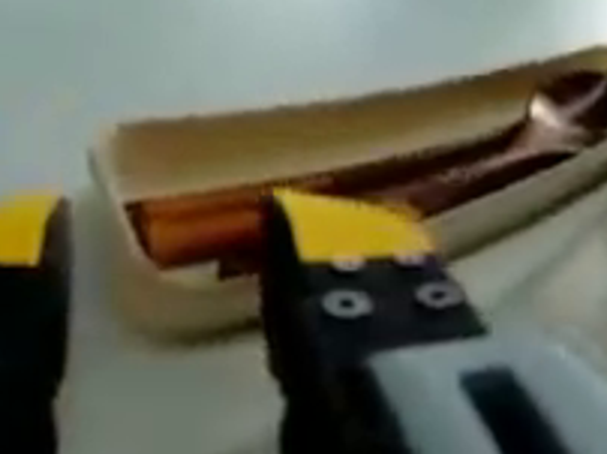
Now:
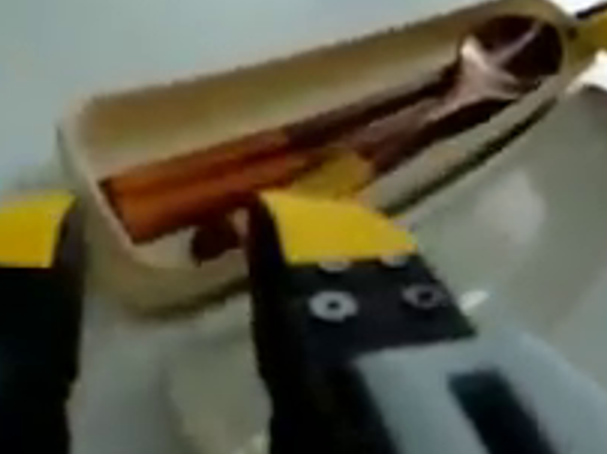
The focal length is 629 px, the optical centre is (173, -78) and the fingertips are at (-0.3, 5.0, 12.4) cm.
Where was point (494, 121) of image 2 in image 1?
[560, 170]
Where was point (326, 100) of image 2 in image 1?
[381, 149]
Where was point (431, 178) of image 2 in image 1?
[493, 229]
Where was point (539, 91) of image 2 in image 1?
out of view
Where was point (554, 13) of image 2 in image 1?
out of view
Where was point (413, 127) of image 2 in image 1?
[472, 175]
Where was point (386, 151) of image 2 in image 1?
[440, 197]
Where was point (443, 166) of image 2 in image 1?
[507, 218]
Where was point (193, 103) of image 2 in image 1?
[234, 141]
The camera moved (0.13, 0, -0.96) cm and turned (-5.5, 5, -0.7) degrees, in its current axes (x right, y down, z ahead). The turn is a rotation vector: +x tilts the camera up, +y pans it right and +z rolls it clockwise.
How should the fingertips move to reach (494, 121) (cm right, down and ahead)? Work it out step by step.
Match in image 1: (560, 170)
Lens distortion: too large to triangulate
Estimated depth ≈ 17.5 cm
Right of the camera ≈ 10.3 cm
Down from the camera ≈ 6.4 cm
From the fingertips = (right, down, depth) - fingertips = (10.3, 6.4, 17.5) - (-0.3, 5.0, 12.4) = (10.6, 1.4, 5.1) cm
Between the fingers? no
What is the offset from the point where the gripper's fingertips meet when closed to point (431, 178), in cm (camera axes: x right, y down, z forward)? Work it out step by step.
Match in image 1: (493, 229)
Lens distortion: too large to triangulate
Estimated depth ≈ 15.8 cm
Right of the camera ≈ 7.4 cm
Down from the camera ≈ 7.3 cm
From the fingertips = (right, down, depth) - fingertips = (7.4, 7.3, 15.8) - (-0.3, 5.0, 12.4) = (7.7, 2.3, 3.4) cm
Between the fingers? no
